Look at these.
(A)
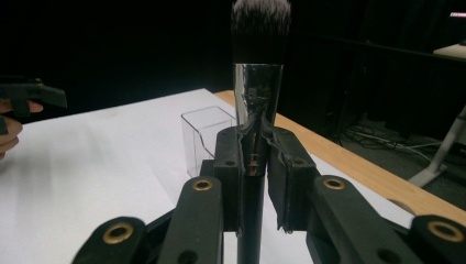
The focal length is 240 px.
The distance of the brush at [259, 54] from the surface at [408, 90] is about eighty-five inches.
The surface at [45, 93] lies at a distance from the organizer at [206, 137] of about ten inches.
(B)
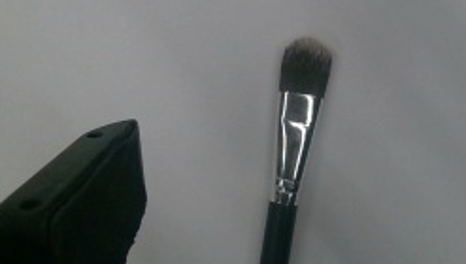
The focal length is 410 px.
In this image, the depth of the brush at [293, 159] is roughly seven inches.
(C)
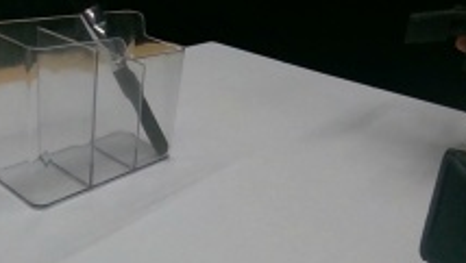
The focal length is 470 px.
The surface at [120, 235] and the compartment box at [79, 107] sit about three inches from each other.
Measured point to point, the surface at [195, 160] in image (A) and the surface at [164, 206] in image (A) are three inches apart.
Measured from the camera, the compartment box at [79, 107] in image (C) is eleven inches away.
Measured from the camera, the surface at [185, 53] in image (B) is seven inches away.
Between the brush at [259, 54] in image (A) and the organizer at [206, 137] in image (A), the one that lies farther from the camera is the organizer.
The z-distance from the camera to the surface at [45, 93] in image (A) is fourteen inches.
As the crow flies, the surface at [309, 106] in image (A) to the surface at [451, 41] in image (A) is thirty-eight inches.
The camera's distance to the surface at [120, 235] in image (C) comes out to eleven inches.
